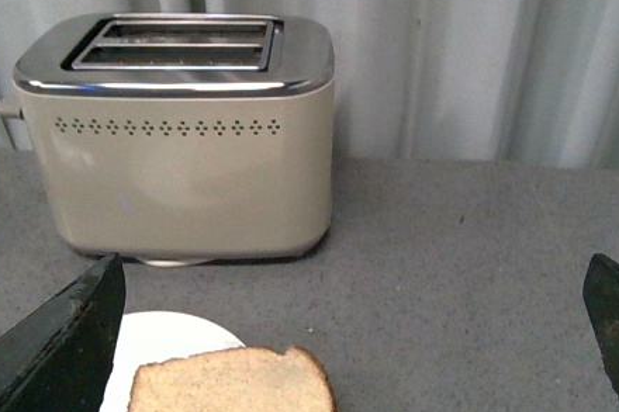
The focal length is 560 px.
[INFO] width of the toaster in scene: 233 millimetres
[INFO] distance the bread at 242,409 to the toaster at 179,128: 198 millimetres
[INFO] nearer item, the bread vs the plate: The bread
